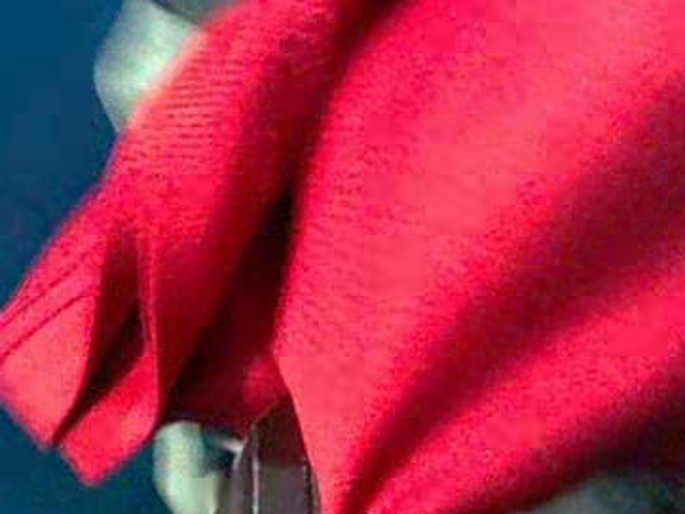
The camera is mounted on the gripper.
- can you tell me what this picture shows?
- it's a blurry close-up of bright red fabric with folds and a slit edge, against a dark blue background with some pale and dark bits peeking out from behind.
- Camera-to-pixel (86, 359) range? A rough figure will do.
- approx. 9 cm
- Along the viewing direction, how far away is pixel (255, 327)? A rough figure will do.
- approx. 10 cm
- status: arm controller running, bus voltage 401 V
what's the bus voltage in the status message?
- 401 V
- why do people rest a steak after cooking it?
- resting helps it hold on to more of its juices when you cut it.
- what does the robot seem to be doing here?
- it looks like it's handling a piece of cloth, though the exact task isn't clear.
- Does pixel (642, 355) fall at a range of less than 4 cm from the camera? Reply YES or NO.
- NO
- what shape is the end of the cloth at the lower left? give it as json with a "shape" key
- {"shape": "two pointed flaps split by a slit"}
